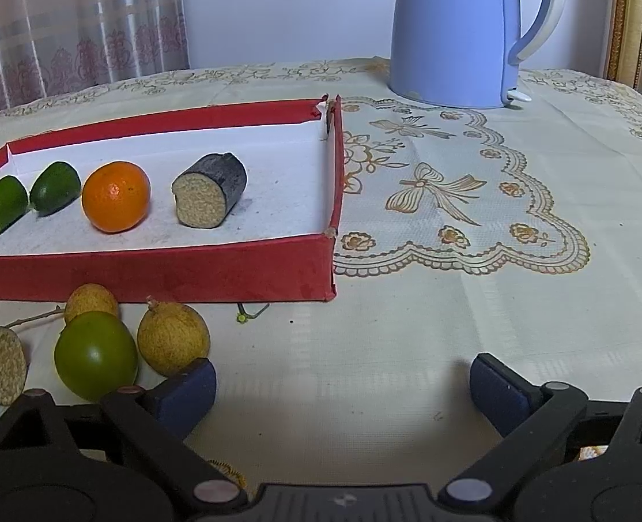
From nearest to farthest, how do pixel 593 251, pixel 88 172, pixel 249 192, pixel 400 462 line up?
1. pixel 400 462
2. pixel 593 251
3. pixel 249 192
4. pixel 88 172

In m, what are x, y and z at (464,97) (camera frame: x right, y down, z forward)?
(0.150, -0.173, 0.415)

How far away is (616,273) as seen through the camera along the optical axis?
0.640 feet

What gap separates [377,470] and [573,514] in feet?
0.286

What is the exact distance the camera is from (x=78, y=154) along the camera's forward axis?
1.092ft

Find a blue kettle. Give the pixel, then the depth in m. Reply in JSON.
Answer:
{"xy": [454, 2], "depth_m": 0.364}

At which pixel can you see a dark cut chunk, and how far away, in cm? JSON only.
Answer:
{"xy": [211, 198], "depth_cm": 23.1}

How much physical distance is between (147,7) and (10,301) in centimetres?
128.9

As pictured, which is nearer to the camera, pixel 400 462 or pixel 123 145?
pixel 400 462

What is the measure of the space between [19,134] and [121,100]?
0.155 meters

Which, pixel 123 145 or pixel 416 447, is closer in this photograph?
pixel 416 447

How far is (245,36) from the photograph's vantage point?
114.7cm

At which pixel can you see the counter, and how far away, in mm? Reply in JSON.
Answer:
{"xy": [550, 281], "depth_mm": 194}

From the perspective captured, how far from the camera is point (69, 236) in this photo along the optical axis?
24.4 centimetres

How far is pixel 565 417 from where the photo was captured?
6.9 cm

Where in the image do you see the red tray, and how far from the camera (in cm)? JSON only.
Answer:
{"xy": [117, 273], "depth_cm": 17.7}

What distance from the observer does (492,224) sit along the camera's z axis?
9.39 inches

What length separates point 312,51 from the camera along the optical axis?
1.098 m

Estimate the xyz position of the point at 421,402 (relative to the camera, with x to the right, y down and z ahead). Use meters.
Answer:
(0.036, 0.051, 0.146)

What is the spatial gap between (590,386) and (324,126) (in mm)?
263

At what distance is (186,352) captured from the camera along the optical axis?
15.1cm
